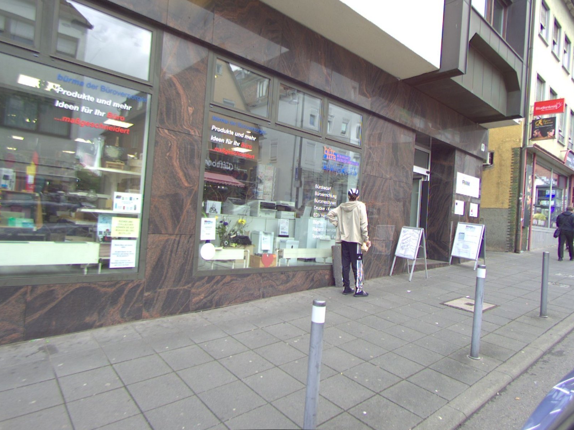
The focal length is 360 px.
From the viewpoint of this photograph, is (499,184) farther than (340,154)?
Yes

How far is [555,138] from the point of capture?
1474 cm

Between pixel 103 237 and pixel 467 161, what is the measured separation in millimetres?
8981

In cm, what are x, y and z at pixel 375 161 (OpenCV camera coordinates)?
(172, -101, 696)

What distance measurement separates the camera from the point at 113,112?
3.79 meters

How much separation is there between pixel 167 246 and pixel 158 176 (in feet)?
2.62

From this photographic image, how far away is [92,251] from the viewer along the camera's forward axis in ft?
12.5

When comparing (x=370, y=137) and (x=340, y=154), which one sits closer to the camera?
(x=340, y=154)

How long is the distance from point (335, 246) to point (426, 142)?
4.91 m

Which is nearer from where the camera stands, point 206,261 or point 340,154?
point 206,261

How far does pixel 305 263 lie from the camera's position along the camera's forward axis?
6506 mm

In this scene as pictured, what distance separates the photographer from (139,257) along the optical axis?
4133 millimetres

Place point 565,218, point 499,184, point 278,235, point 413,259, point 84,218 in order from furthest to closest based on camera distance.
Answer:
point 499,184, point 565,218, point 413,259, point 278,235, point 84,218

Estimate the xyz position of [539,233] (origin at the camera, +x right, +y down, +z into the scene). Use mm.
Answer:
(9752, 691, 13995)

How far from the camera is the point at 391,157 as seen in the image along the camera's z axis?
23.8 feet

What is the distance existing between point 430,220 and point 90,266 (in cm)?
825

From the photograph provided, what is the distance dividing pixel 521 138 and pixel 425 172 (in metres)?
5.19

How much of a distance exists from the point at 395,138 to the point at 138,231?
537 cm

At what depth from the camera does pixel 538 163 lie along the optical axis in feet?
43.1

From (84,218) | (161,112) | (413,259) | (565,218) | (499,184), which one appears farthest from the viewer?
(499,184)

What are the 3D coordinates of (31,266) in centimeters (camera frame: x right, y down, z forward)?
(-272, 52, 373)

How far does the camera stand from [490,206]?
1297cm

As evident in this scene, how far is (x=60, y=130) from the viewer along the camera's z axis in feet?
34.1
